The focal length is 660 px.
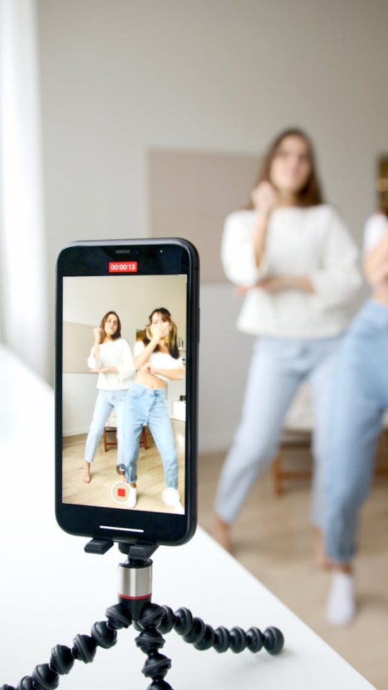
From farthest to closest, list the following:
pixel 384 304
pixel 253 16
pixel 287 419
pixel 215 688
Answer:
pixel 253 16 > pixel 287 419 > pixel 384 304 > pixel 215 688

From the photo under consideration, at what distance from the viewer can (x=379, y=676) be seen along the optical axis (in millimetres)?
1286

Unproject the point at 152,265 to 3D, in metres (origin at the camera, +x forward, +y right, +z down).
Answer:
(0.32, -0.02, -0.04)

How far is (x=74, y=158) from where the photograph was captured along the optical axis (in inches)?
113

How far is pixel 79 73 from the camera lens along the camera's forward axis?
2848 millimetres

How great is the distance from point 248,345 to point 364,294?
2.59 ft

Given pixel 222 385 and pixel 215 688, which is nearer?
pixel 215 688

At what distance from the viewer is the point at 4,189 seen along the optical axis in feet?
6.64

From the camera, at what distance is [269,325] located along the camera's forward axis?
1.99 m

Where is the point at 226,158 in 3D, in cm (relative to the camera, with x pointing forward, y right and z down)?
(314, 16, -88)

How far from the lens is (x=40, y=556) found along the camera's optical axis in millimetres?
446

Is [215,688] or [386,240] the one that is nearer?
[215,688]

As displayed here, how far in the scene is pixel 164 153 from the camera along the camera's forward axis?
3010 millimetres

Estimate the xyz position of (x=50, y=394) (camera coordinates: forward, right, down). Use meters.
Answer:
(1.04, -0.22, 0.08)

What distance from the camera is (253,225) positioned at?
203 cm

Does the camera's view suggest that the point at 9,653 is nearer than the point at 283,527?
Yes

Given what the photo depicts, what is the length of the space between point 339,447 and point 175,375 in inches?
48.2

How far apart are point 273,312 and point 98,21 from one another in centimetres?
168

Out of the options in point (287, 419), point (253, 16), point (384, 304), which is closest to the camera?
point (384, 304)

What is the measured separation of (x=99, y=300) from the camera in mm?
325

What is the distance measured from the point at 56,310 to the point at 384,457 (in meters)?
3.06

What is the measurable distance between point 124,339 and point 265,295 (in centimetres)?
175

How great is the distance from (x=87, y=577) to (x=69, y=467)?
12 cm
